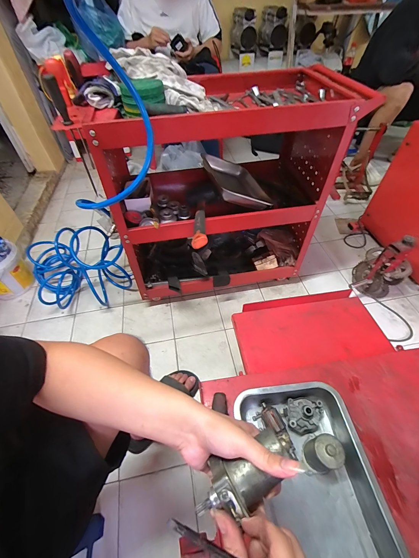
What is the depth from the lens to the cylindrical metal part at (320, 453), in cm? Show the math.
Edges: (302, 453), (345, 453)
Physical size parallel to the image plane: about 7.4 cm
Size in pixels = 345 - 302 = 43 px
Focal length: about 250 px
Depth = focal length * physical size / size in pixels = 250 * 7.4 / 43 = 43.0 cm
